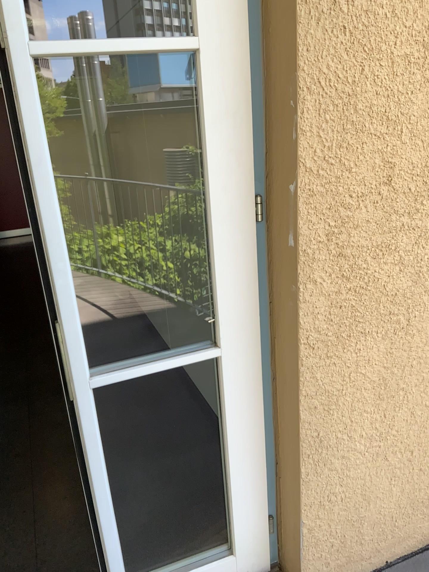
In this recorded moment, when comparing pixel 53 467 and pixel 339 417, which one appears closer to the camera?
pixel 339 417

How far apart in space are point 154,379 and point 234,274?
183 centimetres

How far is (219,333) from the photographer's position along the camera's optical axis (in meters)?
1.34

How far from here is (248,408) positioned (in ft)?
4.78

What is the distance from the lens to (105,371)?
1.30m

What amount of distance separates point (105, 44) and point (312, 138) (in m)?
0.50

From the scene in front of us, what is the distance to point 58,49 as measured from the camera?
989 mm

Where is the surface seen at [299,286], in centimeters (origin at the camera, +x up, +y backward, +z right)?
(-2, -120, 22)

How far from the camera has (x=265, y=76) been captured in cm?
115

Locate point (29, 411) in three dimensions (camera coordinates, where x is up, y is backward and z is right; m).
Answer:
(-0.77, -2.79, -1.08)

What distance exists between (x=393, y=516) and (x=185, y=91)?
182 cm

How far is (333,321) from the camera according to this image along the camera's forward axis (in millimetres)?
1296

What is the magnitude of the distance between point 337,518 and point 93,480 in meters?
0.79

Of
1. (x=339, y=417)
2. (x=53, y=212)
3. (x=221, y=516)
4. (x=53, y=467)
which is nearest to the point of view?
(x=53, y=212)

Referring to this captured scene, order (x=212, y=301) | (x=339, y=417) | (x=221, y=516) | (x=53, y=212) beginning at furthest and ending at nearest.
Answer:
1. (x=221, y=516)
2. (x=339, y=417)
3. (x=212, y=301)
4. (x=53, y=212)

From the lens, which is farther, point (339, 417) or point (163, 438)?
point (163, 438)

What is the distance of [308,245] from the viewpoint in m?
1.17

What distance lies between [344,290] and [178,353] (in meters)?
0.48

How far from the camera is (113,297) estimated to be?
4398mm

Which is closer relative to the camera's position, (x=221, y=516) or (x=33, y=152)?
(x=33, y=152)

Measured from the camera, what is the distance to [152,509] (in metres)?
2.00

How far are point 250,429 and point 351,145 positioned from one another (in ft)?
2.89

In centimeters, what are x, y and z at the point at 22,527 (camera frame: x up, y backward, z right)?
(-103, -198, -79)
